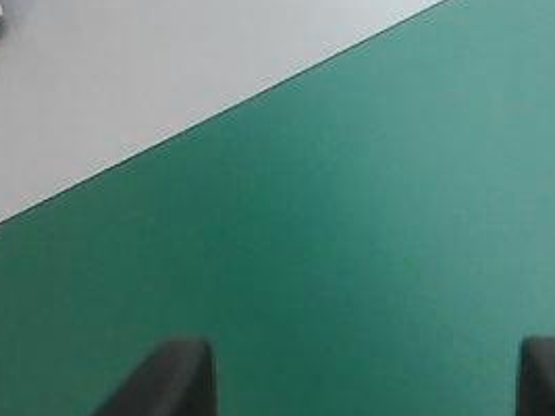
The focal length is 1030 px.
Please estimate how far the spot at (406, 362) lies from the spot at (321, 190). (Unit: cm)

14.5 cm.

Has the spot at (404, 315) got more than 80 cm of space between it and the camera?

Nope.

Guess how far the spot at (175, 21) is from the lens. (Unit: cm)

209.4 cm.

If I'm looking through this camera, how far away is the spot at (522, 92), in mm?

665 mm.

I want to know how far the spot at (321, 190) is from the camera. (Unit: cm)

68.4 cm.

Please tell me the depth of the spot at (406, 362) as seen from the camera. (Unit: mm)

590 mm.

